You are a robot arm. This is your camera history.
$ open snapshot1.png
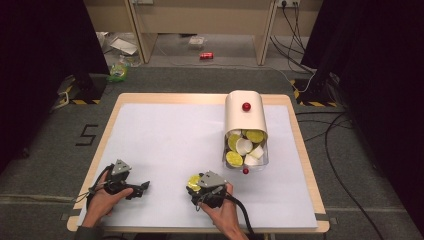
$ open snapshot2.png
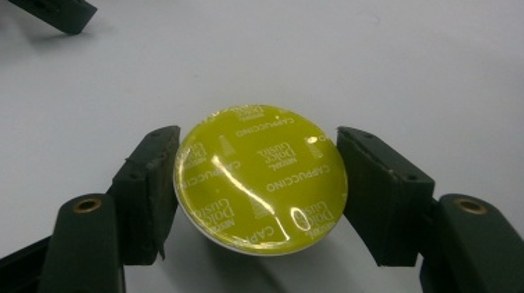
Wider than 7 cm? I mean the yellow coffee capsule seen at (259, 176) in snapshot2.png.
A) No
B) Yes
A)
